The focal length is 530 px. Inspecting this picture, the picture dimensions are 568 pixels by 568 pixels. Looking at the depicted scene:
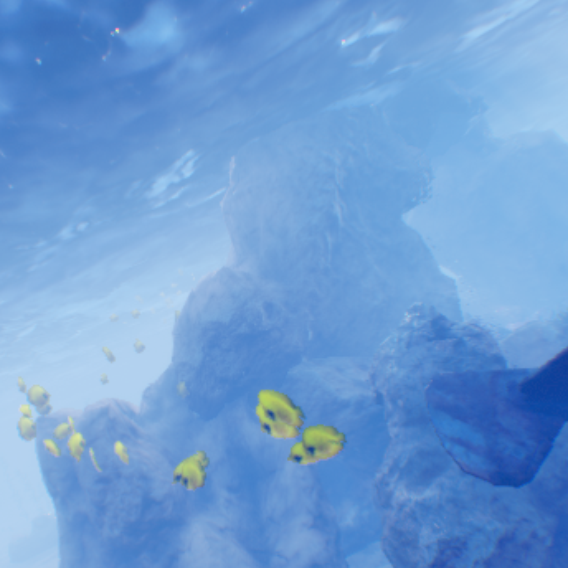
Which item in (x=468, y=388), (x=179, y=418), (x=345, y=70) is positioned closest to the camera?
(x=468, y=388)

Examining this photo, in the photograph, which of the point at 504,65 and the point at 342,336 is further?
the point at 504,65

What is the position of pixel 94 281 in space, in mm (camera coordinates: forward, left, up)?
(27451, 10222, 59)

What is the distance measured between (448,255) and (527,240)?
4334 millimetres

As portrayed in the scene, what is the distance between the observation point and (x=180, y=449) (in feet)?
48.7

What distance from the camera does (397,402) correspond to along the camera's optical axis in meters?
12.1

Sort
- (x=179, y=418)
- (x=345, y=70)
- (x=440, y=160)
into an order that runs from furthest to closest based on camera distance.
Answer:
(x=440, y=160) → (x=345, y=70) → (x=179, y=418)

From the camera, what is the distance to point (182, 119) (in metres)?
15.5

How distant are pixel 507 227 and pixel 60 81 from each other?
2792 cm

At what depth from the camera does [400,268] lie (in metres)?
22.1

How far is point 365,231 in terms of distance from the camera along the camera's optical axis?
2148 cm

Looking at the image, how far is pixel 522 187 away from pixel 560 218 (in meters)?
2.96

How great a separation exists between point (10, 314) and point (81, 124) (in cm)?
1613

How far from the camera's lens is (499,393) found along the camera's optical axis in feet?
28.8

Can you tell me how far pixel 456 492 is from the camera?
985 cm

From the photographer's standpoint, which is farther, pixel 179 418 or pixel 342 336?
pixel 342 336

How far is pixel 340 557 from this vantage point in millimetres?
13442

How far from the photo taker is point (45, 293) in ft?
81.3

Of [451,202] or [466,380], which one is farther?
[451,202]

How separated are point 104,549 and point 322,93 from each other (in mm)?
16043

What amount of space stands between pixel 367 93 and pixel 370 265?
6646mm

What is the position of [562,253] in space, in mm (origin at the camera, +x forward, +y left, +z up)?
(32509, -15467, 1472)

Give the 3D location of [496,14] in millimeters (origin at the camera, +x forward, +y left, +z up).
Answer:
(20791, -7265, 9335)
